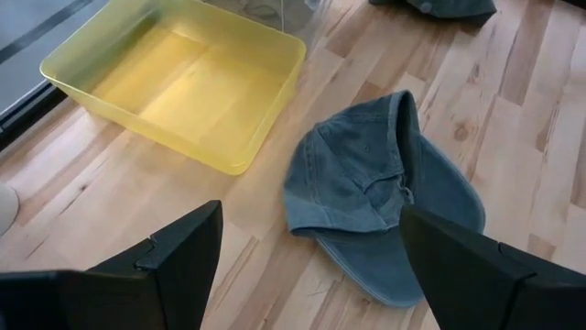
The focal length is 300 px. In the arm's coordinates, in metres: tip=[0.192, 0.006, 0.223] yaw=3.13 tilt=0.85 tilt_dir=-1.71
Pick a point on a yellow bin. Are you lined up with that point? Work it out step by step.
Yellow bin: pixel (183, 82)
Going straight down, the gripper lands at: (275, 288)
Gap right in the image ≈ -0.137 m
Gap up in the image ≈ 0.262 m
Image right, in the arm's axes = (cos(yaw), sin(yaw)) = (cos(3.13), sin(3.13)) = (-1.000, 0.012)
Image up, in the arm's axes = (-sin(yaw), cos(yaw)) = (-0.012, -1.000)
Move = gap right × image right + gap up × image up = -0.137 × (-1.000, 0.012) + 0.262 × (-0.012, -1.000) = (0.134, -0.264) m
Goal = tip + move = (0.192, 0.006) + (0.134, -0.264) = (0.326, -0.258) m
Length of the move = √(0.134² + (-0.264)²) = 0.296 m
Lined up (within 0.02 m)? 0.296 ≥ 0.02, so no
